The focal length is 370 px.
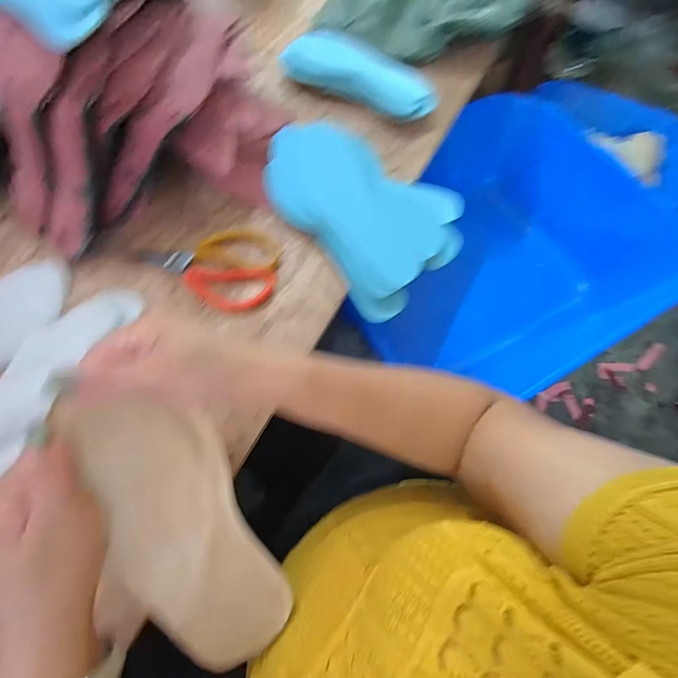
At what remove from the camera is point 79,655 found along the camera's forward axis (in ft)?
0.722

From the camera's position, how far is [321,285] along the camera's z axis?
442mm

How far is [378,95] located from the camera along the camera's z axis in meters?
0.540

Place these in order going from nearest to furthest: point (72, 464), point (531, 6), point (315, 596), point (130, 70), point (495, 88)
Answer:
point (72, 464) → point (315, 596) → point (130, 70) → point (531, 6) → point (495, 88)

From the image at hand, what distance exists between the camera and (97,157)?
1.248ft

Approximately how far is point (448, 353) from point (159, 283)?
51.1cm

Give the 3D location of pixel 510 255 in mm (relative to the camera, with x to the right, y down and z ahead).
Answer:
(391, -190, 834)

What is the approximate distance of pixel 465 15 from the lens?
583 millimetres

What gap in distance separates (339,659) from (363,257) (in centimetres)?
34.2

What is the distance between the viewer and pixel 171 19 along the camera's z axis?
391 millimetres

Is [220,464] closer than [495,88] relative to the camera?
Yes

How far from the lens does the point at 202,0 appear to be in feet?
2.084

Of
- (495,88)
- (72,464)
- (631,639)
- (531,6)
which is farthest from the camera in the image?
(495,88)

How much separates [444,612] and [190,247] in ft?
1.419

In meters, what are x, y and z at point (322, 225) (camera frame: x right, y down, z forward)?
(-0.019, -0.134, 0.430)

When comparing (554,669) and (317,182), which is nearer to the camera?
(554,669)

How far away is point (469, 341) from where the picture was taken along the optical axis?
72.0cm

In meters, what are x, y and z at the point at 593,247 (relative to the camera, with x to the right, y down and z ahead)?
(0.496, -0.178, 0.710)

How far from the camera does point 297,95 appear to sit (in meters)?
0.556

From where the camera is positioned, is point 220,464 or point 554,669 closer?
point 554,669

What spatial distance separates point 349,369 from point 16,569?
0.229 metres

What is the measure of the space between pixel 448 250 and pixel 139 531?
387 millimetres

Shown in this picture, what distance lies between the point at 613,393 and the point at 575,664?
1273mm
